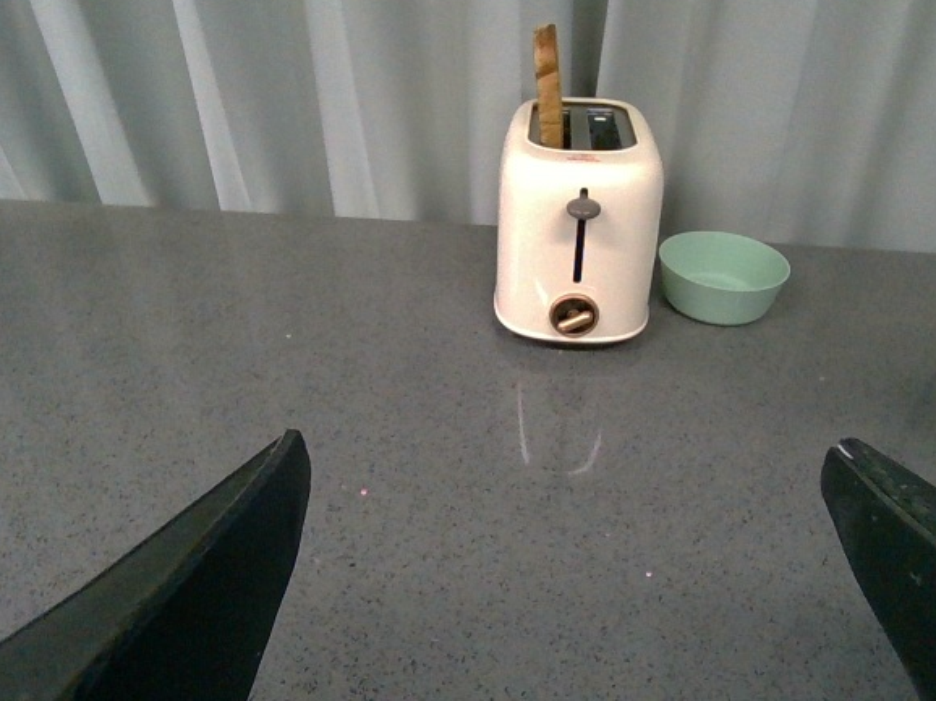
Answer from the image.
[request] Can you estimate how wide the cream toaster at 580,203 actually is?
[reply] 12 centimetres.
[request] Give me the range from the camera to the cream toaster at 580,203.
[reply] 46 centimetres.
